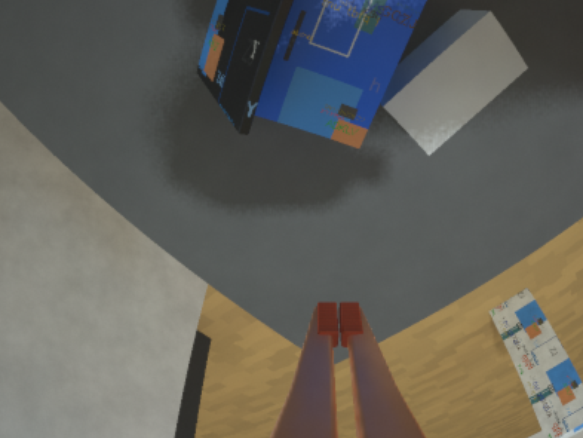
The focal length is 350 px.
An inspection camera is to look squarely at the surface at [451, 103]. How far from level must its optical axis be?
90 deg

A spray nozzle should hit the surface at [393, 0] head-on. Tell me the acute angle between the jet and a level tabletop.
90 deg

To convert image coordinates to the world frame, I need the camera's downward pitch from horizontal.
57 deg

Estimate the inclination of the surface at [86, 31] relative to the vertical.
90 deg

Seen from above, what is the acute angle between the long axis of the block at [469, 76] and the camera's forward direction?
39 deg

